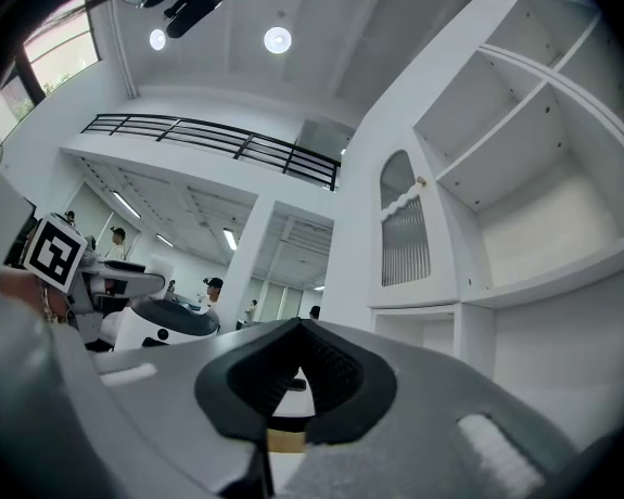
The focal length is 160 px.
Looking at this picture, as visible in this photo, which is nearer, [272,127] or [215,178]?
[215,178]

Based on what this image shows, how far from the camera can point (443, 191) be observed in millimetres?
359

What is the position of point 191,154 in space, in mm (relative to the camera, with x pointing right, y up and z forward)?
(-1575, 1242, 1634)

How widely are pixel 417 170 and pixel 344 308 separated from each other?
96.8cm

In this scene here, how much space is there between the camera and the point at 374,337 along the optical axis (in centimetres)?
8.1

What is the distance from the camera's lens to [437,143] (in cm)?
49.8

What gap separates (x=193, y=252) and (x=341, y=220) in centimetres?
575.3

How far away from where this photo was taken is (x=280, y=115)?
2885 millimetres

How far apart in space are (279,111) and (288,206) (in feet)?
8.69

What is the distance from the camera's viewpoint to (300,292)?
6665 mm

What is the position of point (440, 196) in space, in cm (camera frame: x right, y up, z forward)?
(32.1, 12.6, 34.2)

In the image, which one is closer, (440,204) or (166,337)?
(440,204)

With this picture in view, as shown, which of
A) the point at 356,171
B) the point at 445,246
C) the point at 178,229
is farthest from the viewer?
the point at 178,229

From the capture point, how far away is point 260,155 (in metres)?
2.18

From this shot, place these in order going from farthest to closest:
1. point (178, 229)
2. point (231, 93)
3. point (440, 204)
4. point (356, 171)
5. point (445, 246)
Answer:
point (178, 229)
point (231, 93)
point (356, 171)
point (440, 204)
point (445, 246)

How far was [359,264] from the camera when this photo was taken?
1.12 metres

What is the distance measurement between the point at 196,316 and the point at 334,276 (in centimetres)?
111.8

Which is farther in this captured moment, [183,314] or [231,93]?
[231,93]

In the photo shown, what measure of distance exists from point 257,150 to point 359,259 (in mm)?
2210

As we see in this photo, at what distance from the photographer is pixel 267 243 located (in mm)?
3404

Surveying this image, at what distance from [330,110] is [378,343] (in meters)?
4.16

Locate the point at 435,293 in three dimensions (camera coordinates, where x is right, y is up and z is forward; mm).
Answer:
(259, -94, 297)

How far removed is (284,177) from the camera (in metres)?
1.94
